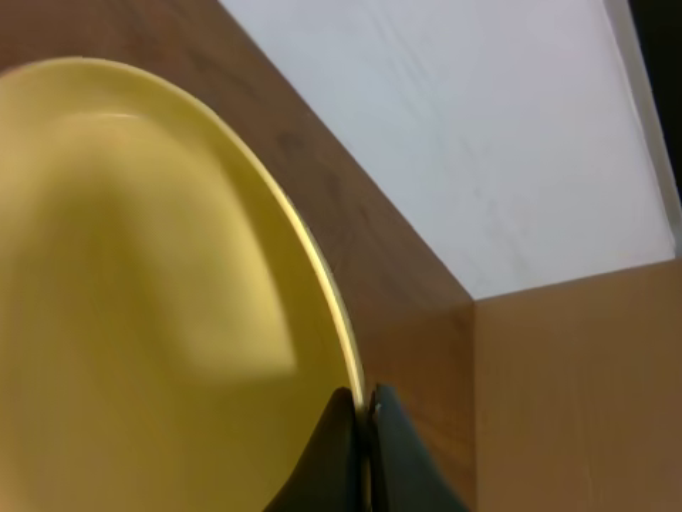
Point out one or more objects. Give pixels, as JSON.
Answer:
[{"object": "yellow plate", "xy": [87, 285]}]

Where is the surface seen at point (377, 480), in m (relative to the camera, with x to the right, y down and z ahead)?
(0.005, 0.033, 0.067)

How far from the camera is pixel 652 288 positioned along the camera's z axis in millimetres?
767

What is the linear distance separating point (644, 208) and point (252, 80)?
0.610 metres

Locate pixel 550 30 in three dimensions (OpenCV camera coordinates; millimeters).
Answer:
(240, -258, 517)

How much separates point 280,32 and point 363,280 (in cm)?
32.9

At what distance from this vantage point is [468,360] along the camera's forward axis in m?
0.829

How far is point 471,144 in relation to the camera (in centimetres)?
64.9

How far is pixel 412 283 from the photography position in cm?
73.6

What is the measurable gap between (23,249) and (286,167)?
17.37 inches

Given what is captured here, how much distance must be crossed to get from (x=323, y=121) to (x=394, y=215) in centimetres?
19.3

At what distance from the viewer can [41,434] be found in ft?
0.418

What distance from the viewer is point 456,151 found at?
660 mm

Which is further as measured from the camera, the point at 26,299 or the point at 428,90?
the point at 428,90

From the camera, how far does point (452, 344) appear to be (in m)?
0.792

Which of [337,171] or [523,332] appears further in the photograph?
[523,332]

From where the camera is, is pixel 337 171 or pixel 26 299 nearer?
pixel 26 299

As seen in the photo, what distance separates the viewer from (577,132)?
0.614 m
